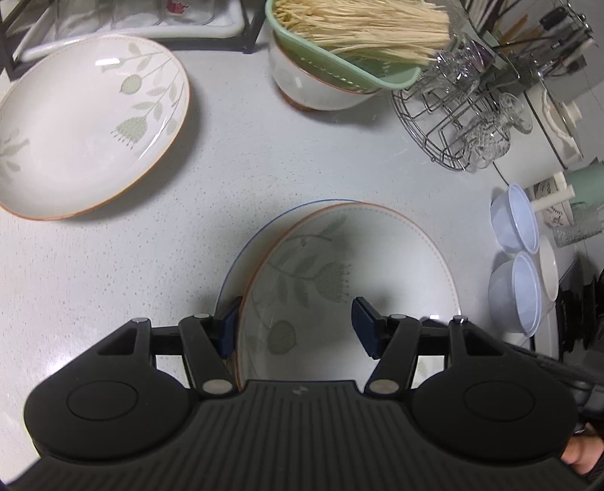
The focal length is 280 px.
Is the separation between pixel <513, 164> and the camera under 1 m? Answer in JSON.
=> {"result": true}
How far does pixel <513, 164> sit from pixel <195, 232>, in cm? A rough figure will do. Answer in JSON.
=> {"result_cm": 53}
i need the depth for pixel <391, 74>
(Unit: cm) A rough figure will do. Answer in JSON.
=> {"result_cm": 21}
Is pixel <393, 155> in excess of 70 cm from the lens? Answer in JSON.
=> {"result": false}
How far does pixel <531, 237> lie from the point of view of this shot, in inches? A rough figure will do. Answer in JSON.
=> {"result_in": 14}
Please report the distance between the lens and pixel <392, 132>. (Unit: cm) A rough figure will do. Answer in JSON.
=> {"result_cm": 32}
